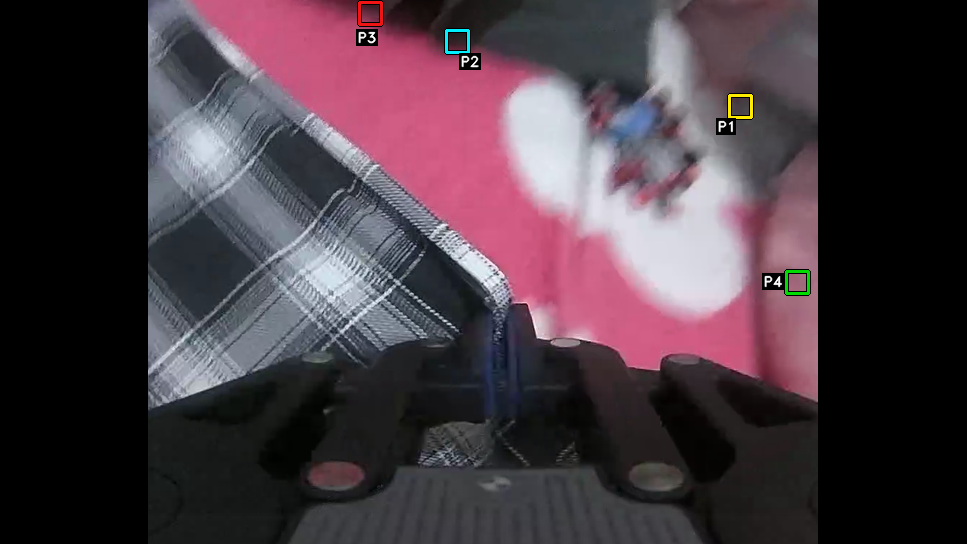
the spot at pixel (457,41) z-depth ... 21 cm.
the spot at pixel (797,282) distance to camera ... 24 cm.
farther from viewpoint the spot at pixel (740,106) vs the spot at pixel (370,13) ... The spot at pixel (740,106).
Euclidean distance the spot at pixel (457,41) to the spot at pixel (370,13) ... 4 cm.
